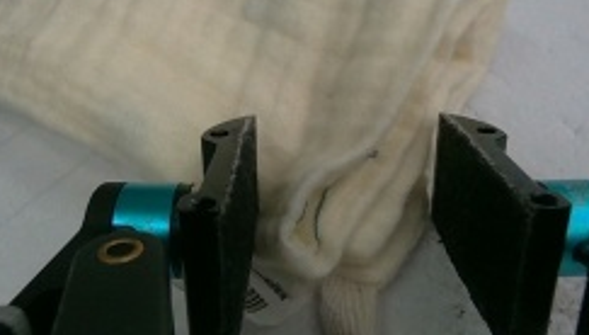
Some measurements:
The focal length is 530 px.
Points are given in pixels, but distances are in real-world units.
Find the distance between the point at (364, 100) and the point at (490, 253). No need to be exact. 3 cm.
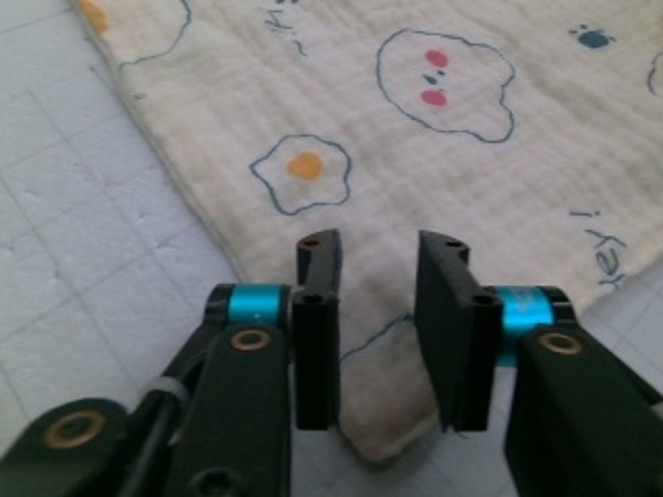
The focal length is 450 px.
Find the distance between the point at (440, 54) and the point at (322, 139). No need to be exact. 6 cm.
